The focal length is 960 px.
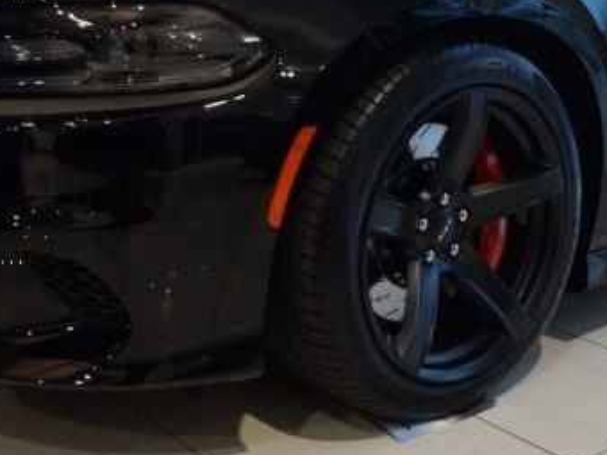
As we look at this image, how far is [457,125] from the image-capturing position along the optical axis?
59.8 inches

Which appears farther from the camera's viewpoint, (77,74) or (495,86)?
(495,86)

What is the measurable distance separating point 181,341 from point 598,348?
1031mm

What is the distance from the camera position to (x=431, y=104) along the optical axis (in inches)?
57.0

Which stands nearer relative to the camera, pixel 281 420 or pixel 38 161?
pixel 38 161

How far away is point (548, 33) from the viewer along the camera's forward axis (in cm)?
158

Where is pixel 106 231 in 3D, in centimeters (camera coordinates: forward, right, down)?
(125, -25, 0)

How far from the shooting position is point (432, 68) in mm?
1430

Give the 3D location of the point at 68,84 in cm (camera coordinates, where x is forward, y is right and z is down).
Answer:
(124, -30, -18)

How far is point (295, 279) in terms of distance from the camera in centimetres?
139

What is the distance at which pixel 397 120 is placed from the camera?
140 cm

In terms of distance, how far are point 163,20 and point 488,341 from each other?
0.80 metres

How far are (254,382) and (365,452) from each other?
296 mm

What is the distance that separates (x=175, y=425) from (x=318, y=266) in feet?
1.45

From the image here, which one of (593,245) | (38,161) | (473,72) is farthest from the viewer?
(593,245)

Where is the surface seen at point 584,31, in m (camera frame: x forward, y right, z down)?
(1.62, 0.48, -0.34)

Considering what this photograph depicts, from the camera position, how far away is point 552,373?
73.6 inches

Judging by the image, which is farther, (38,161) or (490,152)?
(490,152)

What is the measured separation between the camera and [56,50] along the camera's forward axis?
4.08 ft

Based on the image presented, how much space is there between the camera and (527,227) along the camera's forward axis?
1.71 metres

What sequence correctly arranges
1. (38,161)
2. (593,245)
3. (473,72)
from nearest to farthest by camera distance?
(38,161) → (473,72) → (593,245)

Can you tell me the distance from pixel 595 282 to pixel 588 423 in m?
0.30

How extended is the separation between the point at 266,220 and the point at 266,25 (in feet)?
0.86
